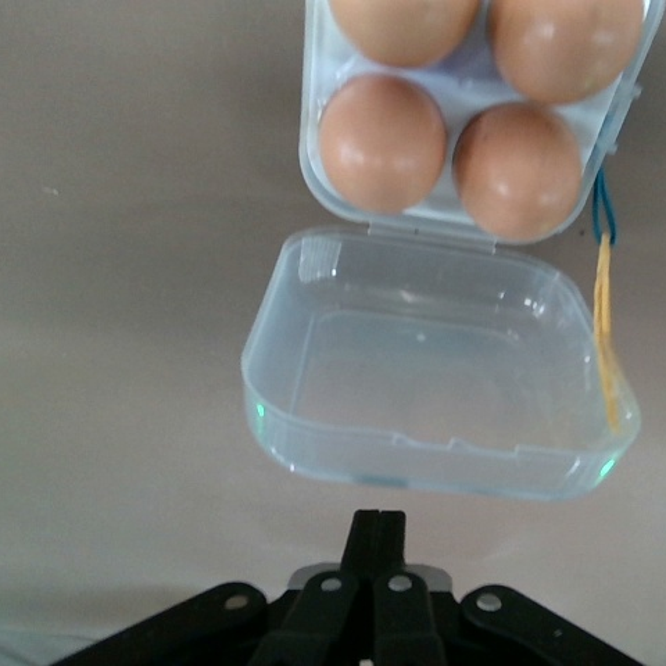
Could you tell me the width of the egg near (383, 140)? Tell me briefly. Best guess: 0.040 meters.
